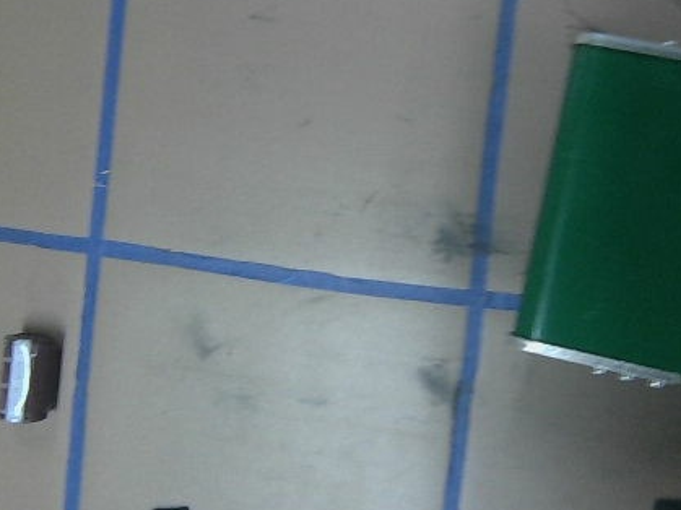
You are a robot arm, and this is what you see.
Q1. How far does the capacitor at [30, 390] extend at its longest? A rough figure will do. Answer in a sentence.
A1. That's around 5 cm.

